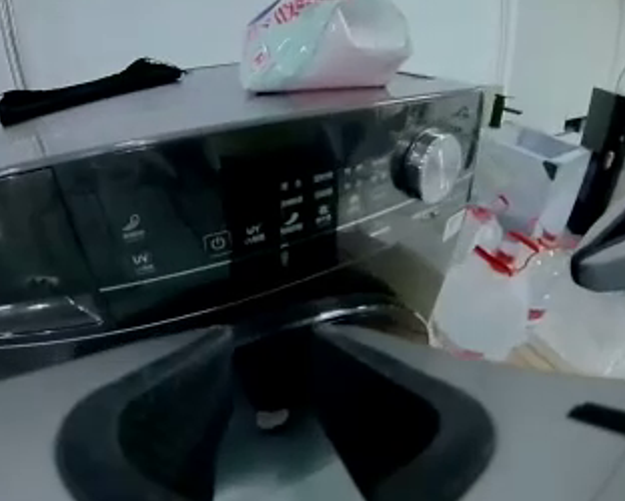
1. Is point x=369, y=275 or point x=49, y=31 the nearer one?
point x=369, y=275
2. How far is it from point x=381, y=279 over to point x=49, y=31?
approx. 95.1 centimetres
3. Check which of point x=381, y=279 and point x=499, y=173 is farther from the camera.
point x=499, y=173
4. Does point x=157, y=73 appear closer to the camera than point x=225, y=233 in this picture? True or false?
false
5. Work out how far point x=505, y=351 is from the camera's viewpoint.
approx. 86.7 centimetres
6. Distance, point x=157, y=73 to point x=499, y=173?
approx. 138.3 centimetres
